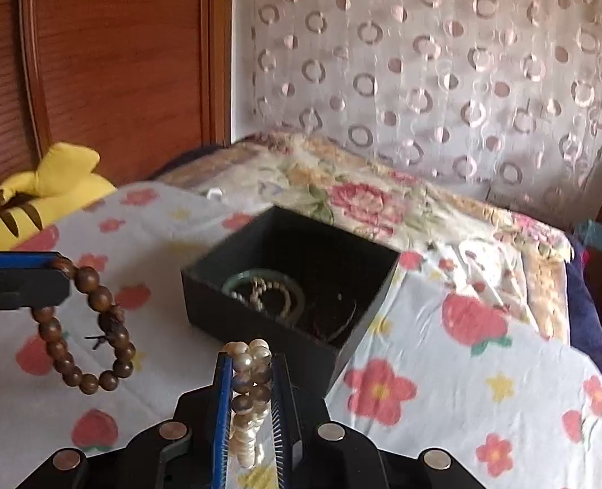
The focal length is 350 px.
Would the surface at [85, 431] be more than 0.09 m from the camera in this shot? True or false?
true
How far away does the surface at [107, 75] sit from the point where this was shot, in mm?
about 808 mm
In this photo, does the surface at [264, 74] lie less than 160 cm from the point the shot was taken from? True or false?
false
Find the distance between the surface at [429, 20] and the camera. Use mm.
about 1508 mm
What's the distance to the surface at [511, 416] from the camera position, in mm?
about 219 mm
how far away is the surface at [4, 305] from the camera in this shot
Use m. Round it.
about 0.10 m
